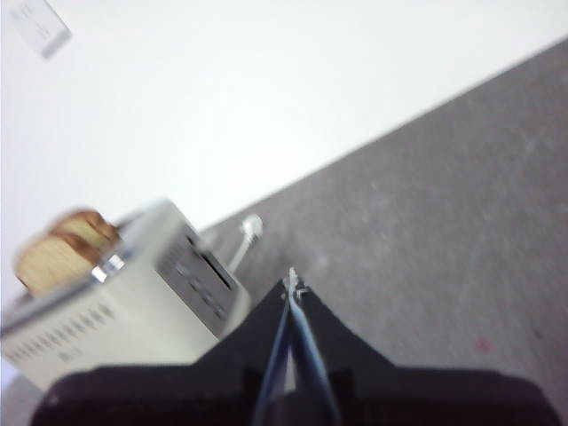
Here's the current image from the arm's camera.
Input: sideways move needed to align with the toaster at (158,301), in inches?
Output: Left 5.1 in
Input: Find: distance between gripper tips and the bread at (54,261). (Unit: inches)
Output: 15.4 in
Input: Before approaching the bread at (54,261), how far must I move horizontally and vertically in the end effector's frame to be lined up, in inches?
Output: Left 9.9 in; down 5.2 in
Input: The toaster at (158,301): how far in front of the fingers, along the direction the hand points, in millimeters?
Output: 218 mm
